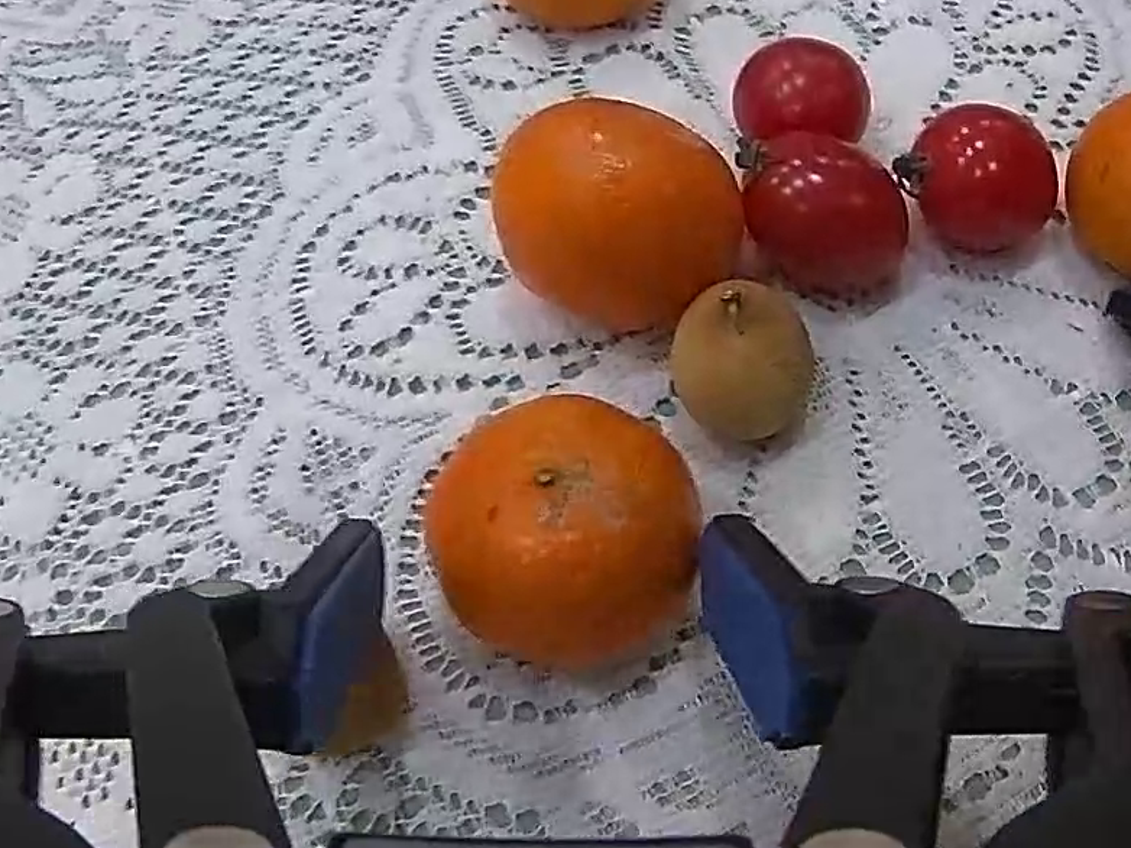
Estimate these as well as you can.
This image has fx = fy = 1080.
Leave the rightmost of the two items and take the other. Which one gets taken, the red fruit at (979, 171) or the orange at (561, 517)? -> the orange
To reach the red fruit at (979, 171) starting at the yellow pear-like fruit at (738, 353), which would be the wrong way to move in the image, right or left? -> left
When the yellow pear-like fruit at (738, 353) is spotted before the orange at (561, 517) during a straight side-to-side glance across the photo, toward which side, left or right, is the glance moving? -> left
